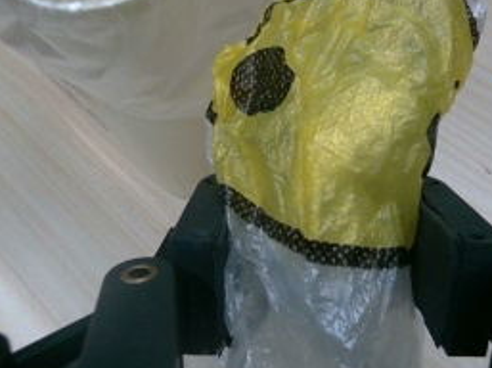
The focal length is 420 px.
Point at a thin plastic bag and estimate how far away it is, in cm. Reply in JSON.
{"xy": [339, 83], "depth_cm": 7.8}
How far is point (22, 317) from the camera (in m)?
0.209
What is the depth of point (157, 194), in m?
0.240
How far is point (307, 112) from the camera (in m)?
0.079
